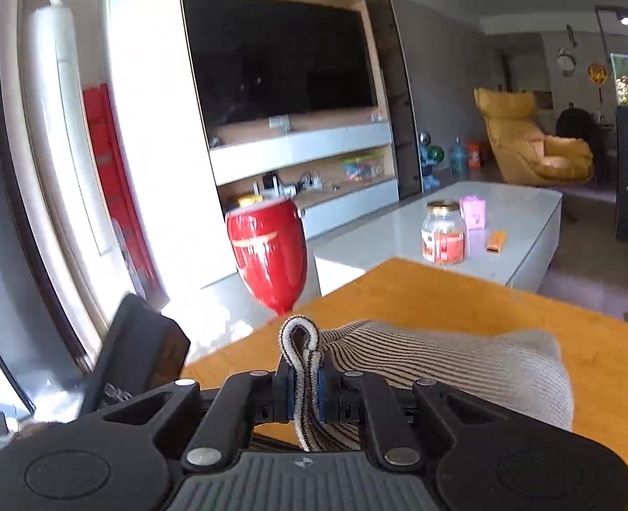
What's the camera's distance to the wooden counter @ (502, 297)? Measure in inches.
16.6 in
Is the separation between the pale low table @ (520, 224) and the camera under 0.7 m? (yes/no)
no
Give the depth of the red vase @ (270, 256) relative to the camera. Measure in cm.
109.7 cm
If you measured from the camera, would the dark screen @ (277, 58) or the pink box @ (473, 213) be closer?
the pink box
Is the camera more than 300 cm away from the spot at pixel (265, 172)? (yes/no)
no
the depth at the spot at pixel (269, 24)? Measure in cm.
200.8 cm
